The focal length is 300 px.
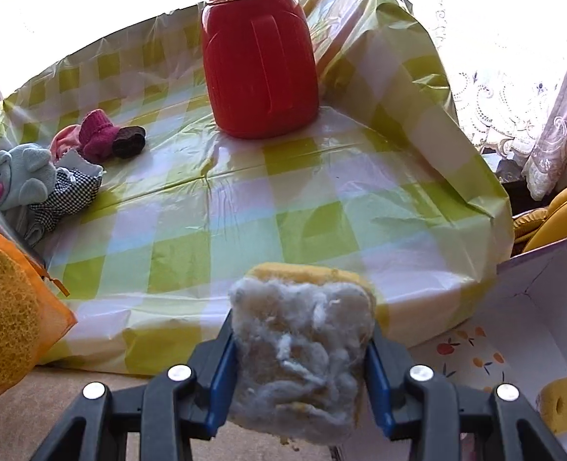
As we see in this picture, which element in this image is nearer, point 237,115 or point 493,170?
point 237,115

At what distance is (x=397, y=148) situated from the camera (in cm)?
28.7

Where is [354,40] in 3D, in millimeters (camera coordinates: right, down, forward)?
(79, -223, 294)

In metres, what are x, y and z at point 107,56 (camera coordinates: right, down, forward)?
(-0.392, -0.383, 0.496)

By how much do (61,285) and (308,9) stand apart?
53.6cm

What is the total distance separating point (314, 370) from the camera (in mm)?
85

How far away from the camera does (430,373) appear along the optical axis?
0.234 ft

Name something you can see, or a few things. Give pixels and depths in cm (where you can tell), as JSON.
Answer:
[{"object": "red jug", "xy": [260, 47], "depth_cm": 24.0}, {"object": "green-checked plastic cover", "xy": [297, 208], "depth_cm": 25.3}, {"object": "grey plush pig", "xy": [20, 175]}, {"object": "small yellow sponge", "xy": [561, 404]}]

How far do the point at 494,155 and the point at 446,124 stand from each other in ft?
3.498

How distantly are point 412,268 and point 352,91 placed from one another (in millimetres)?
232

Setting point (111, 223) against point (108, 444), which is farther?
point (111, 223)

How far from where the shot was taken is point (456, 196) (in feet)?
0.748

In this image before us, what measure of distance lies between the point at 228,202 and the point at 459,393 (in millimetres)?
241

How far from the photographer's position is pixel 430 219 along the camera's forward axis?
218mm

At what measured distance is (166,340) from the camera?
6.45 inches

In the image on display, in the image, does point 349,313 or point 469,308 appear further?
point 469,308

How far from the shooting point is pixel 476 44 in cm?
59.5

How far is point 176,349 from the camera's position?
162 millimetres
